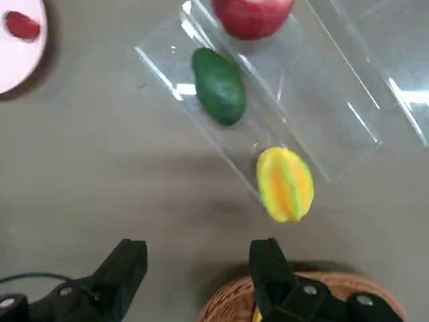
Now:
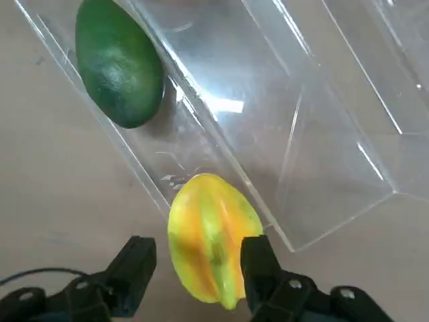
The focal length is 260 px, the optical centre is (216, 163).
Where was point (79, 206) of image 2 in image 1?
[178, 180]
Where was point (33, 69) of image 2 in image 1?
[139, 91]
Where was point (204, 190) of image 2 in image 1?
[278, 154]
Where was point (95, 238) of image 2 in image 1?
[191, 200]
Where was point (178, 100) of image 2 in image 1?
hidden
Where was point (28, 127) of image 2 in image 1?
[138, 131]
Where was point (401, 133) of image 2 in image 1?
[379, 108]
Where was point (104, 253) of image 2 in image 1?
[197, 209]
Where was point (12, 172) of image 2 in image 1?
[130, 163]
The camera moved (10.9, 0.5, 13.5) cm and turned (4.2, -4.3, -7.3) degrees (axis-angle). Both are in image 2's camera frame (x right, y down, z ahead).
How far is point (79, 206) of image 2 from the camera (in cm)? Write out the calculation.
In image 1: (178, 180)
Lens distortion: small
Without the rotation = (178, 180) rotated by (-4.2, 4.3, 7.3) degrees = (194, 195)
Shift in x = 194 − 79 = 115 px
Pixels from centre = 194 − 216 = -22 px
Depth = (focal length × move right − pixels from centre × move ahead) ÷ shift = (260 × 10.9 − (-22) × 13.5) ÷ 115 = (2834 − (-297)) ÷ 115 = 3131 ÷ 115 = 27.2 cm
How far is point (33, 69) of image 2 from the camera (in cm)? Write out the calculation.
In image 1: (139, 91)
Lens distortion: small
Without the rotation = (139, 91) rotated by (-4.2, 4.3, 7.3) degrees = (169, 105)
Shift in x = 169 − 33 = 136 px
Pixels from centre = 169 − 216 = -47 px
Depth = (focal length × move right − pixels from centre × move ahead) ÷ shift = (260 × 10.9 − (-47) × 13.5) ÷ 136 = (2834 − (-634.5)) ÷ 136 = 3468.5 ÷ 136 = 25.5 cm
